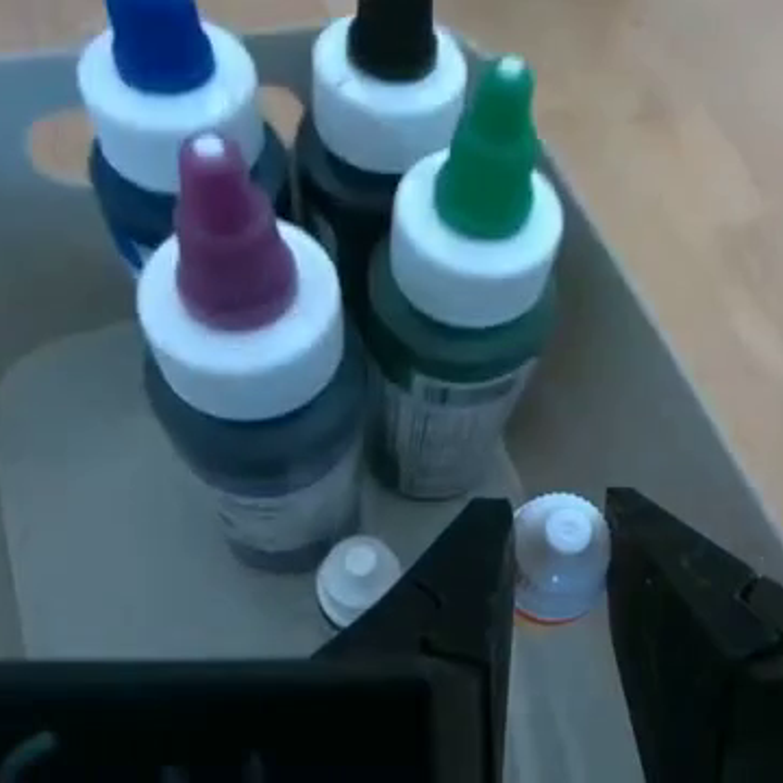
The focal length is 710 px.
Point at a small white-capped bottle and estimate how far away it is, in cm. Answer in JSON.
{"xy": [359, 570], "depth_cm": 13.4}
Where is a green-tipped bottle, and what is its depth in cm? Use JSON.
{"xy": [490, 196], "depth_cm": 9.8}
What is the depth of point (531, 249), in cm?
10.6
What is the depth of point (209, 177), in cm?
7.6
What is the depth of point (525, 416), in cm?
18.0
